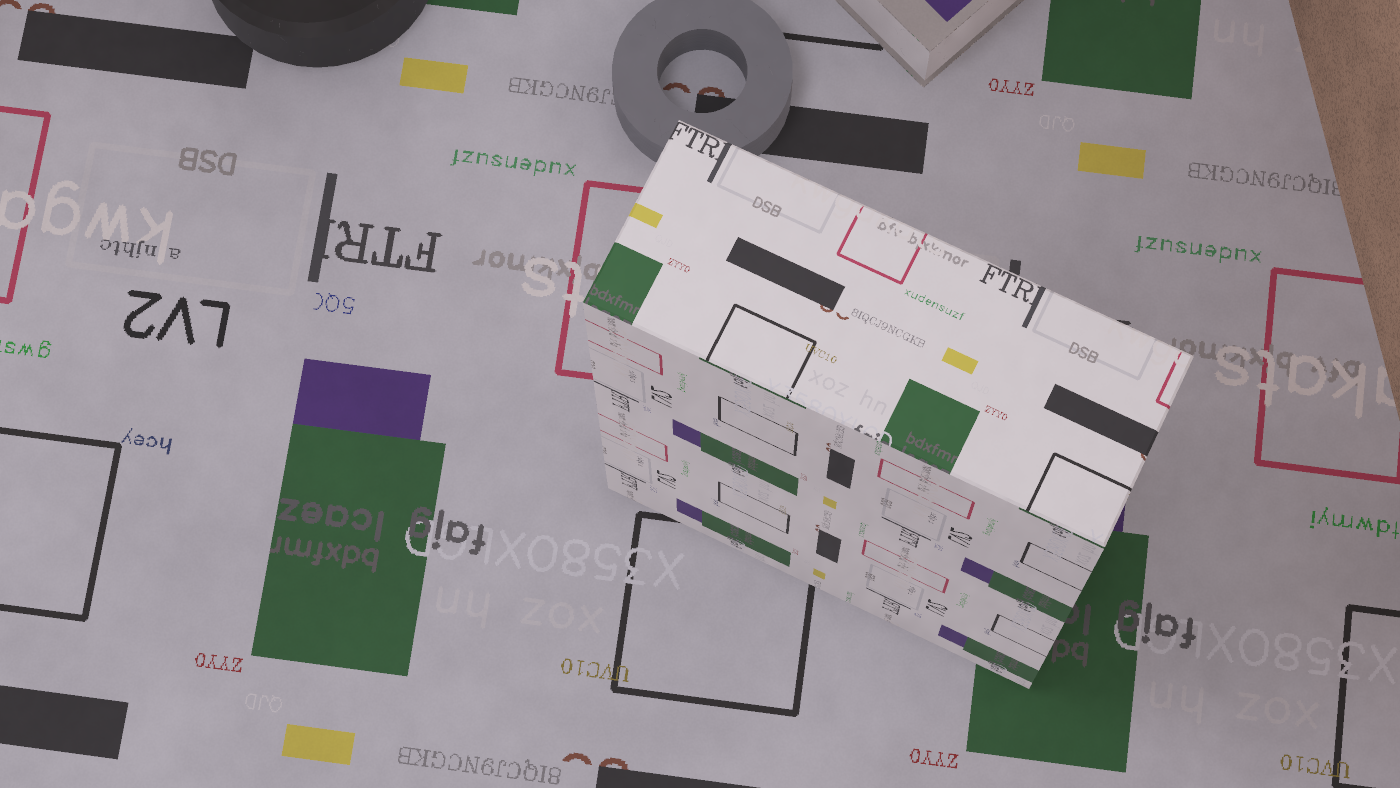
> How much distance separates the camera from pixel (1020, 654)?
Around 986 mm.
> Checking: how far is the box located at (867, 402) from my camera right now?
It's about 837 mm away.
> Which is nearer to us in this shot, pixel (998, 407) or pixel (864, 782)?
Pixel (998, 407) sits closer.
